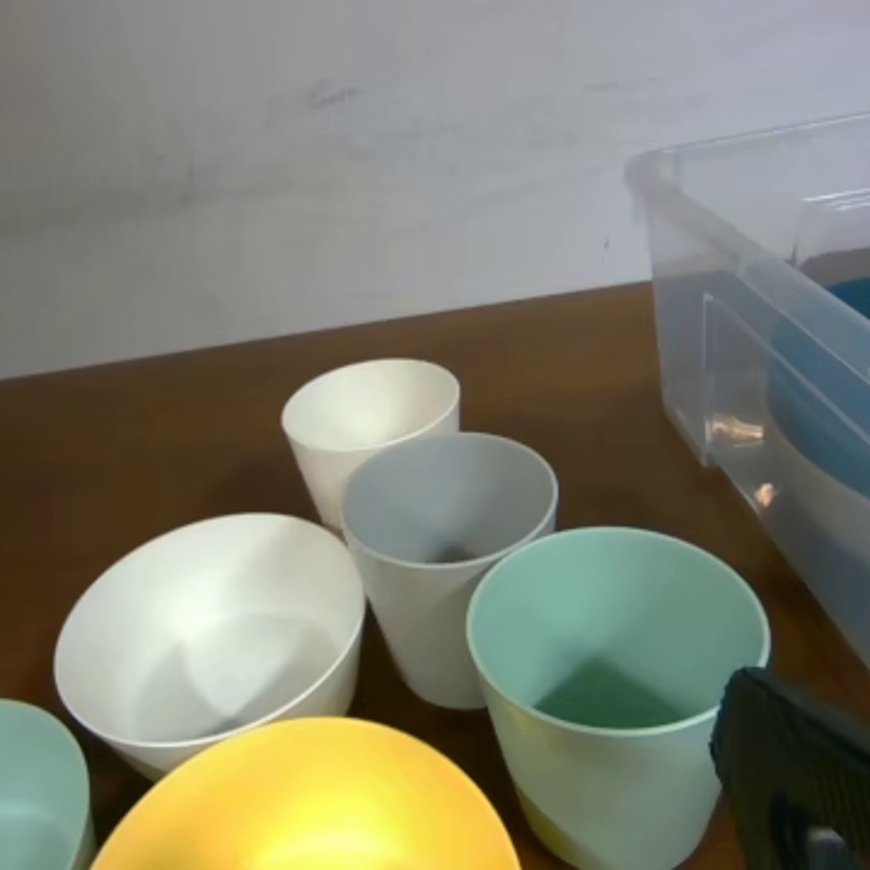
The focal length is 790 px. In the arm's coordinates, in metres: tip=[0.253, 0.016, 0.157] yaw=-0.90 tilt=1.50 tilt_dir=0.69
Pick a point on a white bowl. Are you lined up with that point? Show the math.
White bowl: at (216, 624)
Where the gripper would land if it went straight down: below the picture
Error right in the picture ≈ -0.091 m
Error up in the picture ≈ 0.199 m
Picture right, in the arm's axes = (cos(yaw), sin(yaw)) = (cos(-0.90), sin(-0.90)) = (0.622, -0.783)
Picture up, in the arm's axes = (-sin(yaw), cos(yaw)) = (0.783, 0.622)
Move = error right × picture right + error up × picture up = -0.091 × (0.622, -0.783) + 0.199 × (0.783, 0.622) = (0.099, 0.195) m
Target = tip + move = (0.253, 0.016) + (0.099, 0.195) = (0.352, 0.211) m
Distance to move = √(0.099² + 0.195²) = 0.219 m
Lined up (within 0.02 m)? 0.219 ≥ 0.02, so no
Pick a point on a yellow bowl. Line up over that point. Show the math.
Yellow bowl: at (317, 793)
Where the gripper would land if it went straight down: below the picture
Error right in the picture ≈ -0.035 m
Error up in the picture ≈ 0.089 m
Picture right, in the arm's axes = (cos(yaw), sin(yaw)) = (cos(-0.90), sin(-0.90)) = (0.622, -0.783)
Picture up, in the arm's axes = (-sin(yaw), cos(yaw)) = (0.783, 0.622)
Move = error right × picture right + error up × picture up = -0.035 × (0.622, -0.783) + 0.089 × (0.783, 0.622) = (0.048, 0.083) m
Target = tip + move = (0.253, 0.016) + (0.048, 0.083) = (0.301, 0.099) m
Distance to move = √(0.048² + 0.083²) = 0.096 m
Lined up before the move (within 0.02 m)? 0.096 ≥ 0.02, so no
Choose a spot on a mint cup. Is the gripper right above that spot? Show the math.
Mint cup: at (615, 619)
Where the gripper would land if it went straight down: below the picture
Error right in the picture ≈ 0.066 m
Error up in the picture ≈ 0.125 m
Picture right, in the arm's axes = (cos(yaw), sin(yaw)) = (cos(-0.90), sin(-0.90)) = (0.622, -0.783)
Picture up, in the arm's axes = (-sin(yaw), cos(yaw)) = (0.783, 0.622)
Move = error right × picture right + error up × picture up = 0.066 × (0.622, -0.783) + 0.125 × (0.783, 0.622) = (0.139, 0.026) m
Target = tip + move = (0.253, 0.016) + (0.139, 0.026) = (0.392, 0.042) m
Distance to move = √(0.139² + 0.026²) = 0.141 m
Lined up (within 0.02 m)? 0.141 ≥ 0.02, so no
